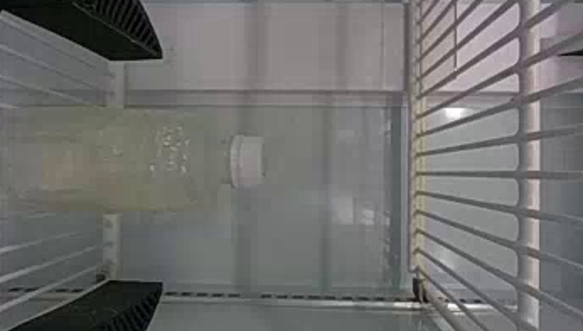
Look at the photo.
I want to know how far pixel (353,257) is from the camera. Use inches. 14.0 in
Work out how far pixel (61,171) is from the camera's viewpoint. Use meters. 0.197 m
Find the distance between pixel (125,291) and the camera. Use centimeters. 16.1 cm
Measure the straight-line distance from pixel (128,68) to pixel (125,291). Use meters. 0.258 m
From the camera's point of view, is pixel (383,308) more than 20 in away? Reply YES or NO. NO
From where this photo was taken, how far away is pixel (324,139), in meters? 0.355 m
